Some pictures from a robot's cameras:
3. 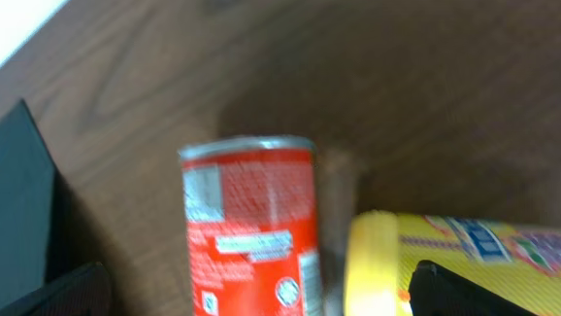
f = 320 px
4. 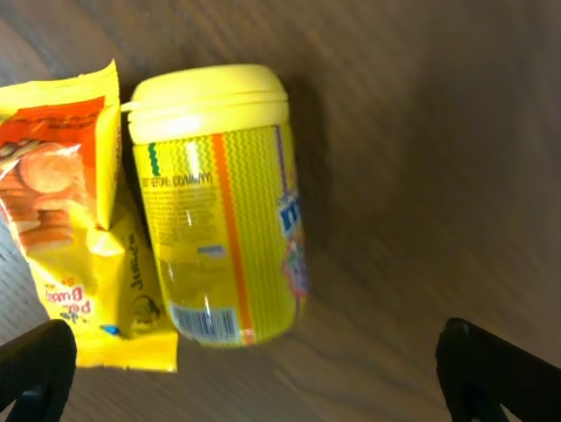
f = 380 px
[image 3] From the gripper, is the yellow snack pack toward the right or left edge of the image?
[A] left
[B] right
[B] right

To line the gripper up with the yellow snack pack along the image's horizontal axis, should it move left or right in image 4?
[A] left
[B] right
[A] left

